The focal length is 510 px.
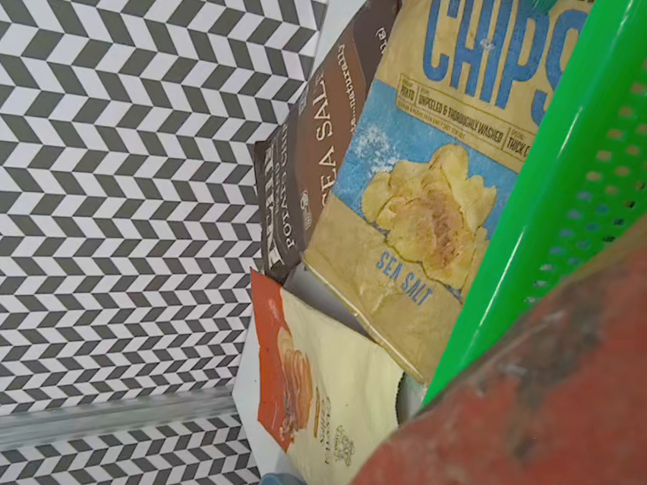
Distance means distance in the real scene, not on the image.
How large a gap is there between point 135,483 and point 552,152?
2.138 feet

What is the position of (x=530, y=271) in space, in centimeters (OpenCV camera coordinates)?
(8.1, 1.2, 20.5)

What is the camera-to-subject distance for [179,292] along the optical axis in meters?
0.674

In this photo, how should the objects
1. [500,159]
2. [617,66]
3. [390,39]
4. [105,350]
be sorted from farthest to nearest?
1. [105,350]
2. [390,39]
3. [500,159]
4. [617,66]

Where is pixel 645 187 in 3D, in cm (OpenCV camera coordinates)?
(12.1, -1.8, 20.1)

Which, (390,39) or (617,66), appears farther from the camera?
(390,39)

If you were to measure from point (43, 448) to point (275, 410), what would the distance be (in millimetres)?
326

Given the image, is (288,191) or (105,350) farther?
(105,350)

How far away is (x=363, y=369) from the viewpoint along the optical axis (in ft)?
1.328

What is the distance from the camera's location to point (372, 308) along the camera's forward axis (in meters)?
0.367

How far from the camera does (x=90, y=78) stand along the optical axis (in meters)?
0.487

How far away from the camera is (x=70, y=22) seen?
45.6 centimetres

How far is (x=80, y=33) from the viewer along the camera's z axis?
464 mm

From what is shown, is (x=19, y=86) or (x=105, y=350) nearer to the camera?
(x=19, y=86)

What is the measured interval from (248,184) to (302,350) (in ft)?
0.737

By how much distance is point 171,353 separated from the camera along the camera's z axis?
2.377ft

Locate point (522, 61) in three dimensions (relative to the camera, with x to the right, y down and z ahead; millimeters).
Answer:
(110, -91, 299)

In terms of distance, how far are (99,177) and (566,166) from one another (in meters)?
0.479

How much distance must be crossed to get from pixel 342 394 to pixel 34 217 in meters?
0.370

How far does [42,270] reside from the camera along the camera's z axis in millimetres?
568

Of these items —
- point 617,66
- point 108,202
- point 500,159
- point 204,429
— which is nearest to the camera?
point 617,66

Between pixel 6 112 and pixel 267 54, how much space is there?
10.08 inches

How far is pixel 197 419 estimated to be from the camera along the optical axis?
752 mm
